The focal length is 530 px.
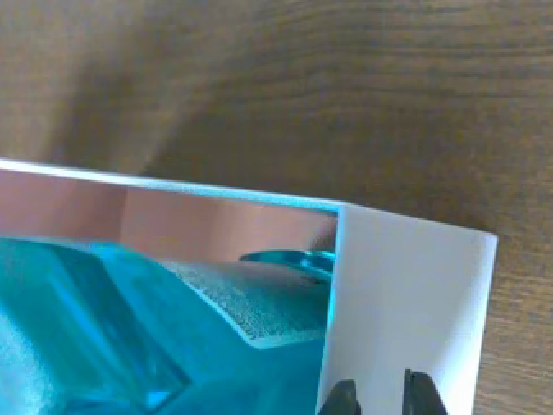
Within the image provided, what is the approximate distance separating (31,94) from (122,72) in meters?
0.094

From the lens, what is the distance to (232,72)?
254 mm

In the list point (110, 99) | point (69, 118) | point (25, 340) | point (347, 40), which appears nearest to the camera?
point (25, 340)

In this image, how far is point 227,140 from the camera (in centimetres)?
25.1

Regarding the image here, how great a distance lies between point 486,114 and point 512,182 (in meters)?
0.026

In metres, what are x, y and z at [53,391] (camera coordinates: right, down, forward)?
(-0.033, 0.028, 0.086)

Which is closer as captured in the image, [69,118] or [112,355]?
[112,355]

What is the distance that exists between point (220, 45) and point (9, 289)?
0.616 feet

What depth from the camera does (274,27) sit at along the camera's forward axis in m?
0.240

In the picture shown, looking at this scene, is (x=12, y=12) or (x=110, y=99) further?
(x=12, y=12)

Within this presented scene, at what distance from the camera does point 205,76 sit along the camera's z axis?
0.265 metres

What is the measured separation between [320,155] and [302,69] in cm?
3.9

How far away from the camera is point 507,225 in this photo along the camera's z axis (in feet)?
0.540

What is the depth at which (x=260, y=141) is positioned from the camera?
0.238m

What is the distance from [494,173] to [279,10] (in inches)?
4.91

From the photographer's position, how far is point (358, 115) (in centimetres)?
20.6

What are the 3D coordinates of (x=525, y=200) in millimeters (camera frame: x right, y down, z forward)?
(81, -2, 162)

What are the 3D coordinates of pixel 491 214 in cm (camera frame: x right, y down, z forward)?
(7.1, 0.2, 16.8)

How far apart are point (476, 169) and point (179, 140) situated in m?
0.153

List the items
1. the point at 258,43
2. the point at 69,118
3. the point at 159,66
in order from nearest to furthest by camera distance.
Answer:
the point at 258,43
the point at 159,66
the point at 69,118

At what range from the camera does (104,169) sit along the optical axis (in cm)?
31.1

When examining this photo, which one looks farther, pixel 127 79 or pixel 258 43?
pixel 127 79

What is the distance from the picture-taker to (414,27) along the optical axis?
19.4 cm
